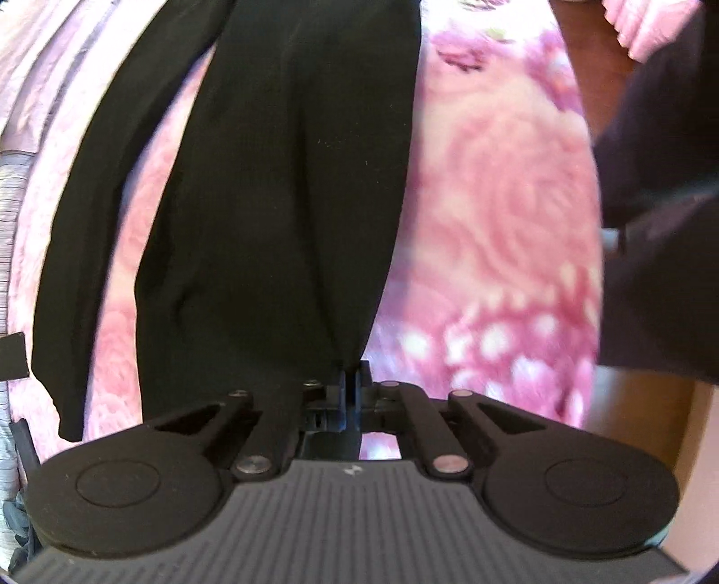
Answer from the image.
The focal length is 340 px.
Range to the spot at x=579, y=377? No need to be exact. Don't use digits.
fifteen centimetres
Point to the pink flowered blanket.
x=489, y=224
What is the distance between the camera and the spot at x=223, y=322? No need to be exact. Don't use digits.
eighteen centimetres
